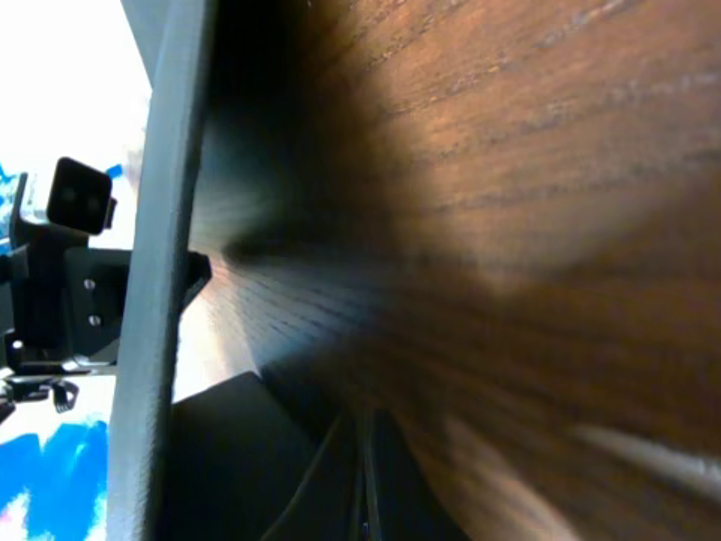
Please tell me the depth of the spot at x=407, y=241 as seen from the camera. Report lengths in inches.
3.3 inches.

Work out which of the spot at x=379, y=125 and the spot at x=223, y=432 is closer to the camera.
The spot at x=379, y=125.

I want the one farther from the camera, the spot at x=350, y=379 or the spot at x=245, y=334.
The spot at x=245, y=334.

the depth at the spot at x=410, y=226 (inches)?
3.2 inches.

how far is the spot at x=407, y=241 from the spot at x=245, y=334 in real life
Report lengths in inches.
8.2 inches.

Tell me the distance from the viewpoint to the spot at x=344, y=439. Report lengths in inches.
3.2 inches.

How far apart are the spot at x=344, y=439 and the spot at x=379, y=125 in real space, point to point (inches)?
2.0 inches.

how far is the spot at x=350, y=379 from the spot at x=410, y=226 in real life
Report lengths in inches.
2.7 inches.

